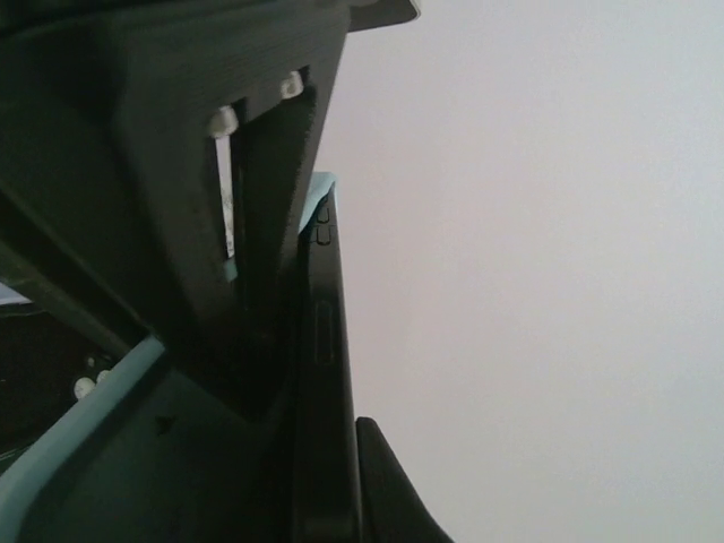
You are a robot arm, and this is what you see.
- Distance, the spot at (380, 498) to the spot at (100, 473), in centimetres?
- 4 centimetres.
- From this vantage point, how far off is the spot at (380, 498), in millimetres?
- 63 millimetres.
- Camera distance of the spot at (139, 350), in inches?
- 3 inches.
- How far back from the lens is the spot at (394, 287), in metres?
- 0.47 metres.
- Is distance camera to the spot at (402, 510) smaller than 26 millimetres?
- Nope.
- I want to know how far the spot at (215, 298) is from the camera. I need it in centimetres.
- 7 centimetres.
